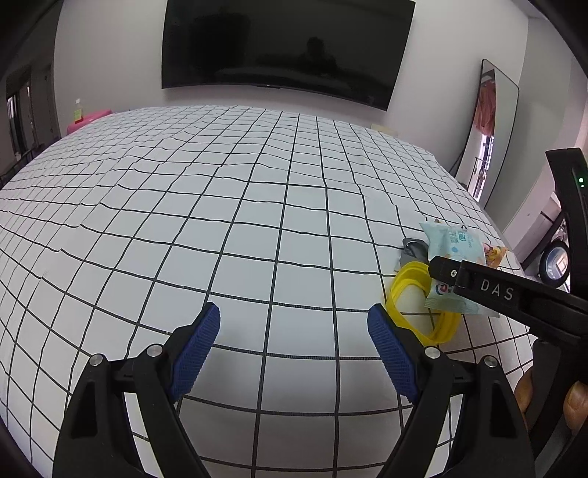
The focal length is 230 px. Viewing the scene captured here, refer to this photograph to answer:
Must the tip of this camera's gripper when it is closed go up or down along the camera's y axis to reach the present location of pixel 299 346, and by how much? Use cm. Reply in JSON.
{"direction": "down", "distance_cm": 3.1}

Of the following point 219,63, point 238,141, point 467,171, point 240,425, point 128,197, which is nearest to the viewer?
point 240,425

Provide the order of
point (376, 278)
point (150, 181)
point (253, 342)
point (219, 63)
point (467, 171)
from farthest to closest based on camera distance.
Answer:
point (467, 171) > point (219, 63) > point (150, 181) > point (376, 278) > point (253, 342)

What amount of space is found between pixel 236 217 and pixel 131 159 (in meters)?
0.239

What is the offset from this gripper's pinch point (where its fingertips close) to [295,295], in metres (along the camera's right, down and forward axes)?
(0.001, 0.002, 0.035)

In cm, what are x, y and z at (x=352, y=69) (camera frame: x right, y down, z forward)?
(32.6, -98.3, 93.5)

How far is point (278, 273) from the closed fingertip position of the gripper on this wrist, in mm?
49

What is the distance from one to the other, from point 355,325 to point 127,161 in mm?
381

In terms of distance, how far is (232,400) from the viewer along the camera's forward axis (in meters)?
0.106

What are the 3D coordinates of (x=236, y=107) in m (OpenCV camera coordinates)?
(-0.159, -0.385, 0.528)

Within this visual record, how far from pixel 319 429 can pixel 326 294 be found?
0.327 feet

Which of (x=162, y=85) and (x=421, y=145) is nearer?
(x=162, y=85)

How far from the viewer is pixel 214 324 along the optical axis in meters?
0.103

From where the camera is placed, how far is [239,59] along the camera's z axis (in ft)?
2.997

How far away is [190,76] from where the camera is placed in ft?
3.166

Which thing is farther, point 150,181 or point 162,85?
point 162,85

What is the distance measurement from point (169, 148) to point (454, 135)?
1.656m

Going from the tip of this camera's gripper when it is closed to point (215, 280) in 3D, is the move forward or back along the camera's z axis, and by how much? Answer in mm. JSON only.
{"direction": "forward", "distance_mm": 31}

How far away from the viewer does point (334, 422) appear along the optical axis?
104 mm

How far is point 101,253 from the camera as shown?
0.506 ft

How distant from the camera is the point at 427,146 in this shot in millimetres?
1236

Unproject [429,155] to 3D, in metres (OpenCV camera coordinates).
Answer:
(0.373, -0.250, 0.505)

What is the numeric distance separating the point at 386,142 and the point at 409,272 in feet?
1.471

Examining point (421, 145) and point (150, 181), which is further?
point (421, 145)

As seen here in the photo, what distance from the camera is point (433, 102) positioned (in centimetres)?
100.2

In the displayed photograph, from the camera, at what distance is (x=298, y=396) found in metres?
0.114

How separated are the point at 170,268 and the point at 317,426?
15.5 centimetres
